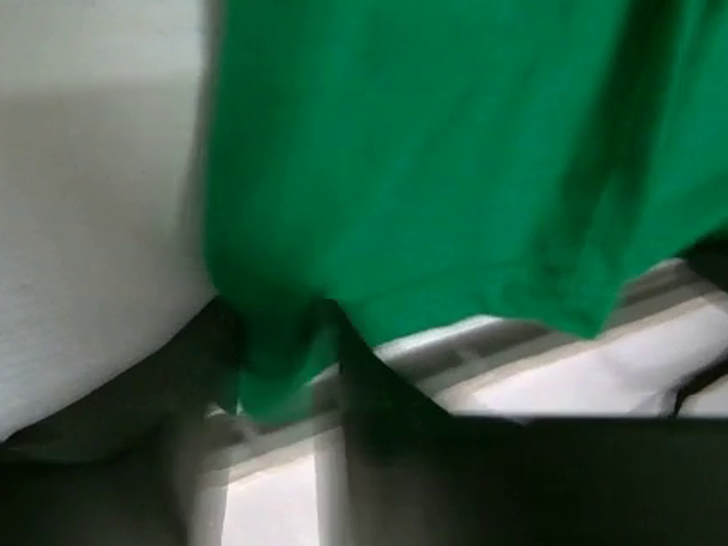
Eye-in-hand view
I'd like the distance from the camera to the spot at pixel [704, 402]. Approx. 41.3 cm
Along the viewing direction, how far away is the spot at pixel [26, 172]? Approx. 10.0 cm
Tell me whether the spot at pixel [655, 95] is closer to the camera than the spot at pixel [402, 526]. No
Report the depth value at the spot at pixel [344, 182]. Approx. 13.7 cm
Could you estimate how far the spot at pixel [282, 268] is from the camera? Approx. 14.7 cm
What's the depth of the spot at pixel [186, 416] in this frame? Approx. 13.3 cm
